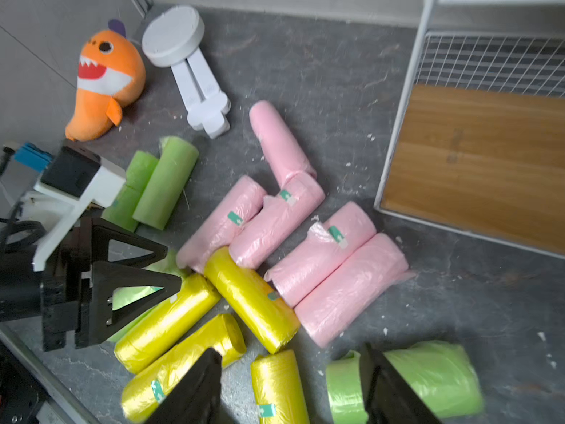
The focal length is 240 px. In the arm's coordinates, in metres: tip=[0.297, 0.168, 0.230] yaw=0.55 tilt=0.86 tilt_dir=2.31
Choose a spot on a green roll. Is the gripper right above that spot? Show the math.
Green roll: pixel (180, 153)
Where the gripper would land: (330, 336)
Gap right in the picture ≈ -0.218 m
Gap up in the picture ≈ 0.236 m
Picture right, in the arm's axes = (cos(yaw), sin(yaw)) = (cos(0.55), sin(0.55)) = (0.853, 0.523)
Picture up, in the arm's axes = (-sin(yaw), cos(yaw)) = (-0.523, 0.853)
Move = gap right · picture right + gap up · picture up = -0.218 · (0.853, 0.523) + 0.236 · (-0.523, 0.853) = (-0.309, 0.087) m
Goal = tip + move = (0.297, 0.168) + (-0.309, 0.087) = (-0.012, 0.255) m
Distance to move = √((-0.309)² + 0.087²) = 0.321 m
Lined up (within 0.02 m)? 0.321 ≥ 0.02, so no
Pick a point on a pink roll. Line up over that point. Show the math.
Pink roll: pixel (333, 240)
Where the gripper would land: (330, 336)
Gap right in the picture ≈ 0.008 m
Gap up in the picture ≈ 0.094 m
Picture right, in the arm's axes = (cos(yaw), sin(yaw)) = (cos(0.55), sin(0.55)) = (0.853, 0.523)
Picture up, in the arm's axes = (-sin(yaw), cos(yaw)) = (-0.523, 0.853)
Move = gap right · picture right + gap up · picture up = 0.008 · (0.853, 0.523) + 0.094 · (-0.523, 0.853) = (-0.042, 0.084) m
Goal = tip + move = (0.297, 0.168) + (-0.042, 0.084) = (0.255, 0.252) m
Distance to move = √((-0.042)² + 0.084²) = 0.094 m
Lined up to begin with (within 0.02 m)? 0.094 ≥ 0.02, so no
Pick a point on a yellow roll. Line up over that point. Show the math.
Yellow roll: pixel (262, 310)
Where the gripper would land: (330, 336)
Gap right in the picture ≈ -0.073 m
Gap up in the picture ≈ 0.025 m
Picture right, in the arm's axes = (cos(yaw), sin(yaw)) = (cos(0.55), sin(0.55)) = (0.853, 0.523)
Picture up, in the arm's axes = (-sin(yaw), cos(yaw)) = (-0.523, 0.853)
Move = gap right · picture right + gap up · picture up = -0.073 · (0.853, 0.523) + 0.025 · (-0.523, 0.853) = (-0.075, -0.017) m
Goal = tip + move = (0.297, 0.168) + (-0.075, -0.017) = (0.222, 0.151) m
Distance to move = √((-0.075)² + (-0.017)²) = 0.077 m
Lined up to begin with (within 0.02 m)? 0.077 ≥ 0.02, so no
